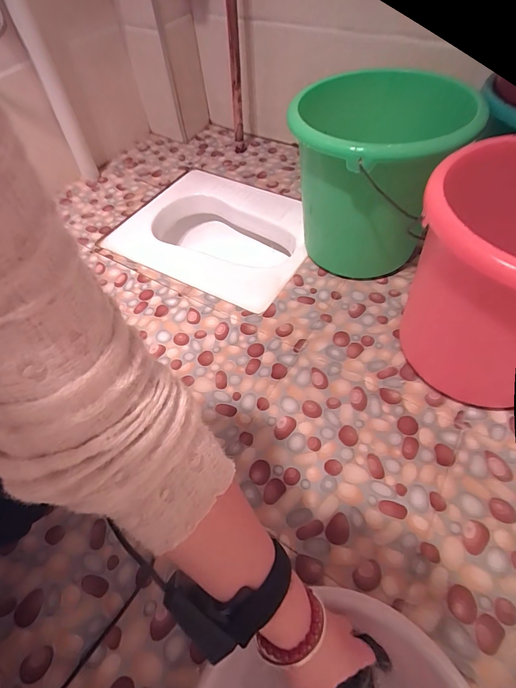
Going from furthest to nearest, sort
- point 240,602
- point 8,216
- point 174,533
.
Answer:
1. point 240,602
2. point 174,533
3. point 8,216

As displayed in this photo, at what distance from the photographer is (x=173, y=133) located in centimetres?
122.9

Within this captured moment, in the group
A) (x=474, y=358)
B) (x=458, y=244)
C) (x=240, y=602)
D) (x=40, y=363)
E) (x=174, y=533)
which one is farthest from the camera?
(x=474, y=358)

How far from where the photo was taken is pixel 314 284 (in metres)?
0.78

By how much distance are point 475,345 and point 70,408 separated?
513 millimetres

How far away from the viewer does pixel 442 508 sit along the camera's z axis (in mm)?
484

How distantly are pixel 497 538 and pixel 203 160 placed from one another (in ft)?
3.91

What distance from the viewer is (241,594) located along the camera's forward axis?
0.25 meters

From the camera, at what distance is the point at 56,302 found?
0.16 metres

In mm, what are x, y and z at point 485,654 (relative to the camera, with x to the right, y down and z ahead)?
(265, 362, 396)

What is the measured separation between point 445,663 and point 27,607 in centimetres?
50.7

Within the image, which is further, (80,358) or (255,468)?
(255,468)

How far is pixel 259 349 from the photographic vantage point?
678mm

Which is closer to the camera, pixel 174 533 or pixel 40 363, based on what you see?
pixel 40 363

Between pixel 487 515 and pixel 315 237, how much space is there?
23.12 inches

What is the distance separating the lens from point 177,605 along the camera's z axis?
271 mm

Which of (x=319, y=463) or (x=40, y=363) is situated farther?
(x=319, y=463)

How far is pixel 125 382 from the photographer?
18.9cm

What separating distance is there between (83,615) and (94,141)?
4.338 ft

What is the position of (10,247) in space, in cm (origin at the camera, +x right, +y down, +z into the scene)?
(-10.1, -3.9, 13.8)

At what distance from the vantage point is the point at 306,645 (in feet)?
0.86

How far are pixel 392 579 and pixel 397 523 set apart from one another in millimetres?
68

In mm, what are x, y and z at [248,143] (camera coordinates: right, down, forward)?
(-31, -686, 1163)
